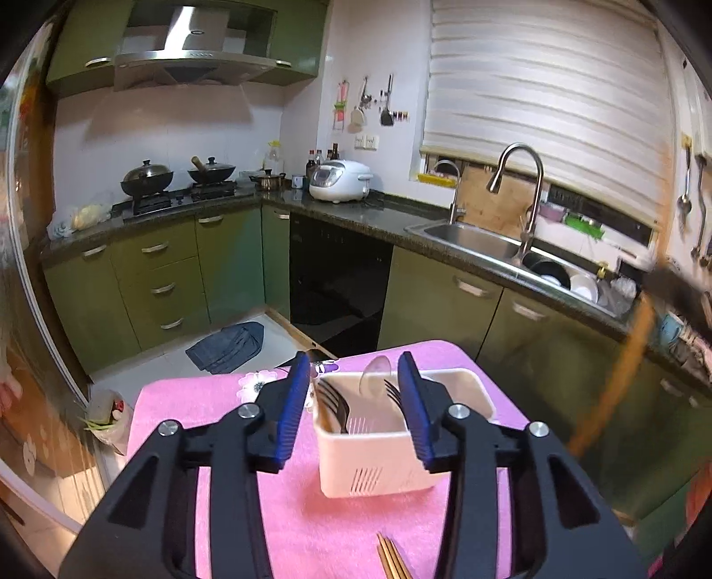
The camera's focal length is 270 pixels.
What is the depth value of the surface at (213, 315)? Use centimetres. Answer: 148.5 centimetres
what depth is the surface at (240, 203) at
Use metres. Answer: 1.332 metres
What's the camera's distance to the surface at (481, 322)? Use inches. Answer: 31.0 inches
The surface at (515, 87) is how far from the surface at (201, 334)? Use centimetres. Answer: 220.6 centimetres
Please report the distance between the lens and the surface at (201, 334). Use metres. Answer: 1.465 metres
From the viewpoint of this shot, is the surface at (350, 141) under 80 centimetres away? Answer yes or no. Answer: no
